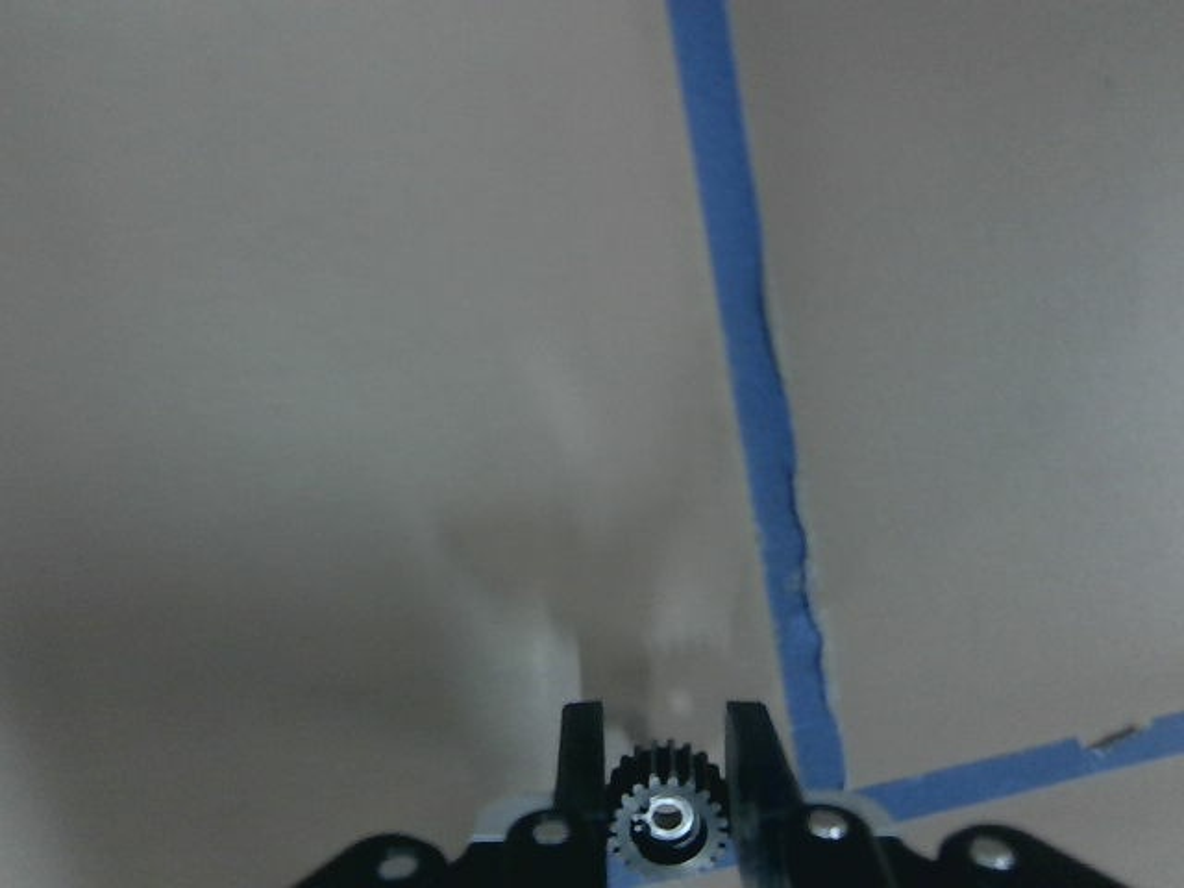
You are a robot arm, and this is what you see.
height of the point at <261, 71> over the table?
Approx. 0.0 cm
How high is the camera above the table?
Approx. 15.4 cm
